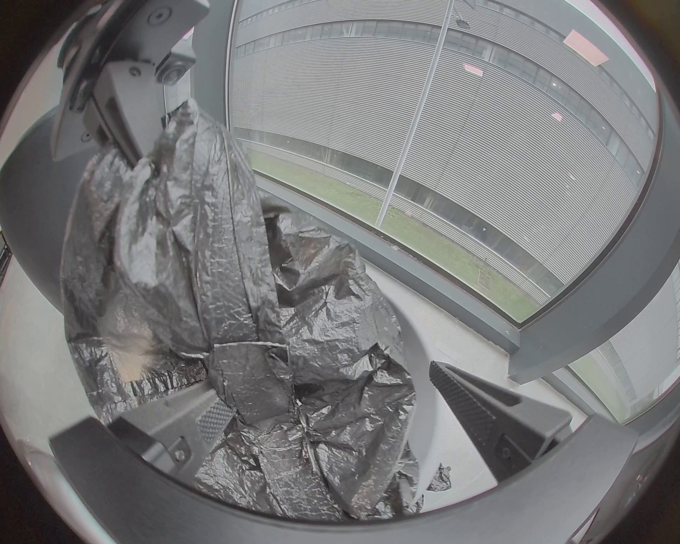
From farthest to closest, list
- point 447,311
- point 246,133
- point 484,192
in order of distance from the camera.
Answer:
point 246,133 → point 447,311 → point 484,192

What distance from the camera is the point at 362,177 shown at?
501 millimetres

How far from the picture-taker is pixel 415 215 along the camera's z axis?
0.475 metres

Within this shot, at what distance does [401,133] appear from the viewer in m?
0.372

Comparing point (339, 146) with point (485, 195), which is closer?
point (485, 195)

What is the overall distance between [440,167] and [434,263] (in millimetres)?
268

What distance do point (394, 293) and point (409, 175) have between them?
313 mm

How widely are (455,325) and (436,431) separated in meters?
0.279

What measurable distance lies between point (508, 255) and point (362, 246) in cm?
40.2

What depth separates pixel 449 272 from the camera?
49.9cm

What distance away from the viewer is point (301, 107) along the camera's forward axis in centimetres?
46.0

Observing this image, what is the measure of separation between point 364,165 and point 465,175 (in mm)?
270

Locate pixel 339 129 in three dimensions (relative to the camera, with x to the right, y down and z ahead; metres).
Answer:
(-0.002, -0.413, 0.449)

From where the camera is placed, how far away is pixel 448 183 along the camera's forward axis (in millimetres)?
379

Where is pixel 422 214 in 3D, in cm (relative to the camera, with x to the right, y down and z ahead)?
(22.4, -15.8, 46.1)

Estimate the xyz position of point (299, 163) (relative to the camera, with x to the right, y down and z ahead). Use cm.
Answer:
(-14.3, -39.1, 59.3)

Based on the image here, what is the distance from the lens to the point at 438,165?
14.52 inches

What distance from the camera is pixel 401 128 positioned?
14.33 inches

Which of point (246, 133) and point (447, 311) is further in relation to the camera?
point (246, 133)

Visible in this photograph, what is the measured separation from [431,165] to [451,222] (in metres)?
0.152

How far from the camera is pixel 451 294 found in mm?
457

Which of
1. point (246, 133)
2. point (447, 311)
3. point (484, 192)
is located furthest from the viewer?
point (246, 133)
